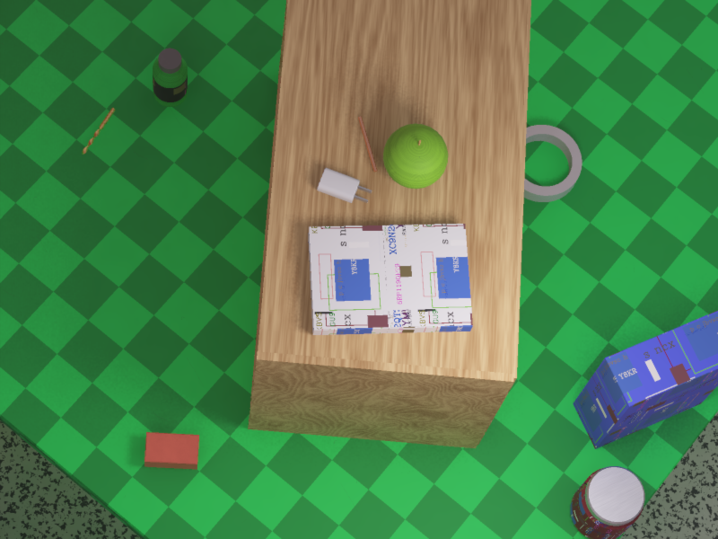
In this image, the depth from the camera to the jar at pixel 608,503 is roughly 7.8 ft.
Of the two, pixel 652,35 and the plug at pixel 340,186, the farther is pixel 652,35.
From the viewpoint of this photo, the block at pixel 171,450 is 8.0 ft away.
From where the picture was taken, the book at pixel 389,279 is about 7.3 ft away.
